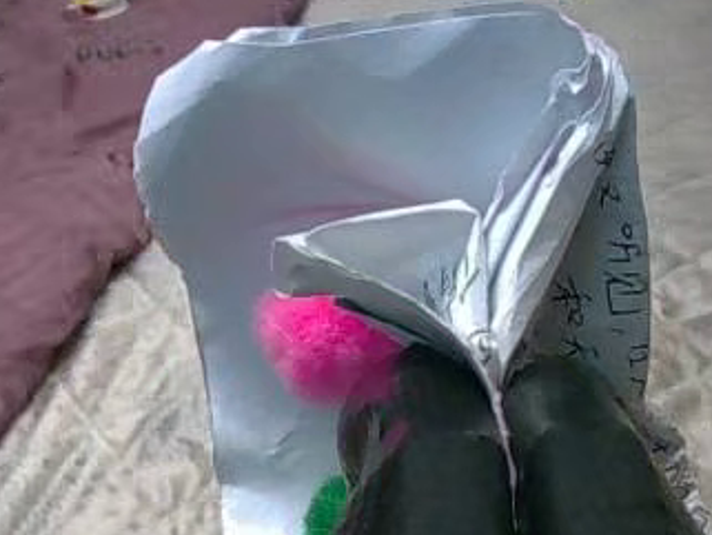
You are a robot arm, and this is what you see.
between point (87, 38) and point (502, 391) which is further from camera point (87, 38)
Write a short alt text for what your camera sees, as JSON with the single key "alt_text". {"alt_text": "Dark gripper fingers at a folded white paper, with a fluffy pink ball beside them and patterned fabric behind."}
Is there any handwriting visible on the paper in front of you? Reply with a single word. Yes
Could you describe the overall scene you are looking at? Your dark gripper fingers are at a creased, folded white paper with dark handwriting on it. A fluffy bright pink ball sits against the paper, and part of something green shows near the bottom. Behind it are a light patterned fabric and a maroon cloth on the left.
